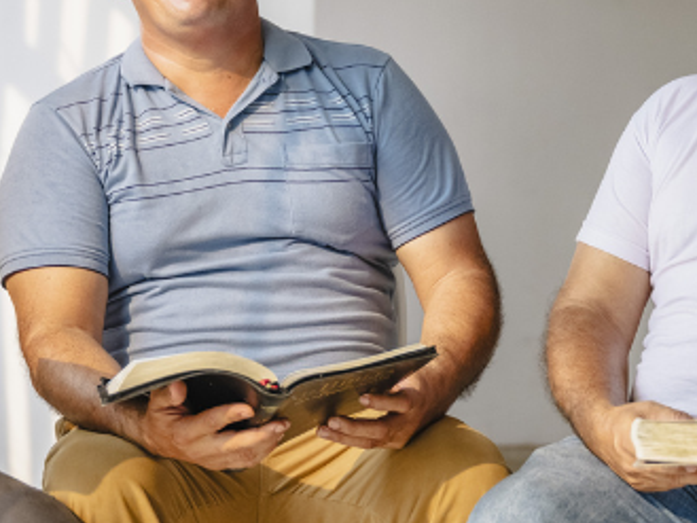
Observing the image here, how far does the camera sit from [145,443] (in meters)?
1.67

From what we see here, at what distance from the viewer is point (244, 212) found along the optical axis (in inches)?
73.9

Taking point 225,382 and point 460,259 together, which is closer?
point 225,382

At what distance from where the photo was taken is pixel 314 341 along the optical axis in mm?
1854

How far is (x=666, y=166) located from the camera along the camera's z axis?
188cm

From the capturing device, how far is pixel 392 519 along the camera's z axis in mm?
1664

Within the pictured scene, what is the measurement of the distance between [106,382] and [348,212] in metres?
0.59

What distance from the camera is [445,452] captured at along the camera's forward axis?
5.60ft

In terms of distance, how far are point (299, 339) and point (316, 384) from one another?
0.45 meters

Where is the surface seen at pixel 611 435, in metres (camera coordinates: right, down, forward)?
(0.32, 0.21, 1.64)

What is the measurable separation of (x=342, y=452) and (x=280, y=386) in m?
0.42

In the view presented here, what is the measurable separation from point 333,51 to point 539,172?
3.81 meters

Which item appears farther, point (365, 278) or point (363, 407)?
point (365, 278)

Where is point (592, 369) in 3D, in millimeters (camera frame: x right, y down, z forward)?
(318, 141, 1768)

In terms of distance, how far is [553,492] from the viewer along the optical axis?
1591 mm

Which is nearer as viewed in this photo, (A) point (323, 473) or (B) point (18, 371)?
(A) point (323, 473)

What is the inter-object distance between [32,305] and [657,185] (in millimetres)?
884

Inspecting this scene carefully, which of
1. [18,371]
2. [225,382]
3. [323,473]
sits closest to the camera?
[225,382]

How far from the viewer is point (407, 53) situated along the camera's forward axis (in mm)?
5720

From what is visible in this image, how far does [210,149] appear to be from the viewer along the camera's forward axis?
1907 millimetres

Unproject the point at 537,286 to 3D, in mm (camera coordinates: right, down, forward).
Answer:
(810, 109, 5799)

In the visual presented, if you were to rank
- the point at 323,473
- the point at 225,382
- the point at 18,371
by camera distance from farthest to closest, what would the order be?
the point at 18,371
the point at 323,473
the point at 225,382

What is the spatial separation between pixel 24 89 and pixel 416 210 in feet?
5.30
